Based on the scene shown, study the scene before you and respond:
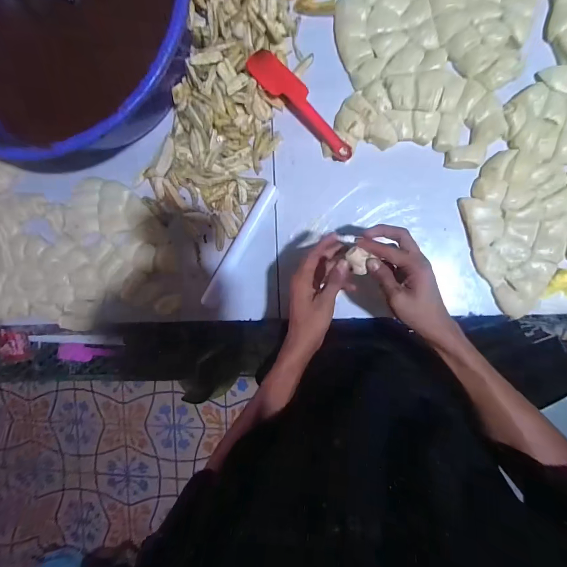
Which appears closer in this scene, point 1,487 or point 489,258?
point 489,258

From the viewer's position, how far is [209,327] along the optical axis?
34.86 inches

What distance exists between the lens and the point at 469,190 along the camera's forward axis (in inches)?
19.32

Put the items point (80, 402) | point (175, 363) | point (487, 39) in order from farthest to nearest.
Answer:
point (80, 402) > point (175, 363) > point (487, 39)

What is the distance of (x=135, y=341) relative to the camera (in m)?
0.753

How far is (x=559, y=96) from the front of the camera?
460 mm

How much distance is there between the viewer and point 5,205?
572 millimetres

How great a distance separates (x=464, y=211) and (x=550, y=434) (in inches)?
11.84

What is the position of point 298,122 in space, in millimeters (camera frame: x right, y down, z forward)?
(23, -247, 512)

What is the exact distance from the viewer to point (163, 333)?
0.783 m

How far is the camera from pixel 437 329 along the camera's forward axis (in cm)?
37.5

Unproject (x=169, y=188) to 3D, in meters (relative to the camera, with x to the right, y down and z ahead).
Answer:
(-0.181, -0.151, 0.531)

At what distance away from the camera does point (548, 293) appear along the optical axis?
480mm

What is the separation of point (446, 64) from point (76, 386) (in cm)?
195.6

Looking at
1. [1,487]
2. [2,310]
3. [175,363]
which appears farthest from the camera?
[1,487]

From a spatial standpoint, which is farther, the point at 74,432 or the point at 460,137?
the point at 74,432

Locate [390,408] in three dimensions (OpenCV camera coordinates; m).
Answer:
(0.146, 0.170, 0.455)

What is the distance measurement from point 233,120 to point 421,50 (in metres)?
0.286

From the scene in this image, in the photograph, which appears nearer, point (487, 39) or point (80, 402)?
point (487, 39)

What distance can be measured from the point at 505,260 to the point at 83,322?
669 mm

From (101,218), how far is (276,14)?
413mm

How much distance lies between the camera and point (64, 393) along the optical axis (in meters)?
1.708

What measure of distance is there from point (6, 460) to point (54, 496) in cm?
31.5
